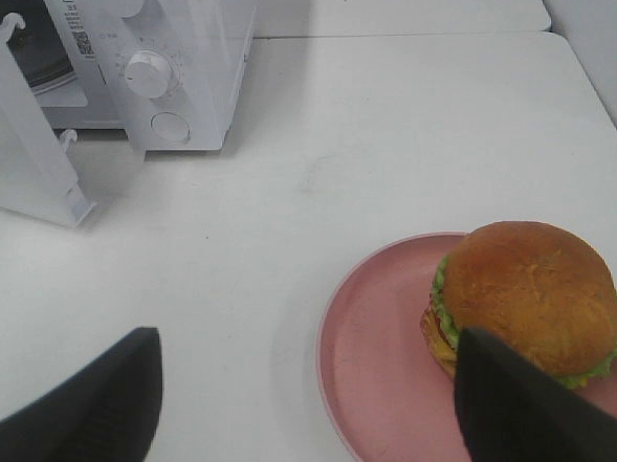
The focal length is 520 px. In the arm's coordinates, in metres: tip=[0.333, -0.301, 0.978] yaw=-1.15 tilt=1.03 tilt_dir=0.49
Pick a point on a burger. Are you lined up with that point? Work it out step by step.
Burger: pixel (526, 300)
Where the gripper would land if it went straight down: below the picture
Error right in the picture ≈ 0.106 m
Error up in the picture ≈ 0.096 m
Picture right, in the arm's axes = (cos(yaw), sin(yaw)) = (cos(-1.15), sin(-1.15)) = (0.408, -0.913)
Picture up, in the arm's axes = (-sin(yaw), cos(yaw)) = (0.913, 0.408)
Move = error right × picture right + error up × picture up = 0.106 × (0.408, -0.913) + 0.096 × (0.913, 0.408) = (0.131, -0.058) m
Goal = tip + move = (0.333, -0.301) + (0.131, -0.058) = (0.464, -0.359) m
Distance to move = √(0.131² + (-0.058)²) = 0.143 m
Lined up (within 0.02 m)? 0.143 ≥ 0.02, so no
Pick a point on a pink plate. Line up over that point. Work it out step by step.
Pink plate: pixel (378, 364)
Where the gripper would land if it went straight down: below the picture
Error right in the picture ≈ 0.027 m
Error up in the picture ≈ 0.103 m
Picture right, in the arm's axes = (cos(yaw), sin(yaw)) = (cos(-1.15), sin(-1.15)) = (0.408, -0.913)
Picture up, in the arm's axes = (-sin(yaw), cos(yaw)) = (0.913, 0.408)
Move = error right × picture right + error up × picture up = 0.027 × (0.408, -0.913) + 0.103 × (0.913, 0.408) = (0.105, 0.017) m
Goal = tip + move = (0.333, -0.301) + (0.105, 0.017) = (0.438, -0.284) m
Distance to move = √(0.105² + 0.017²) = 0.106 m
Lined up to begin with (within 0.02 m)? 0.106 ≥ 0.02, so no
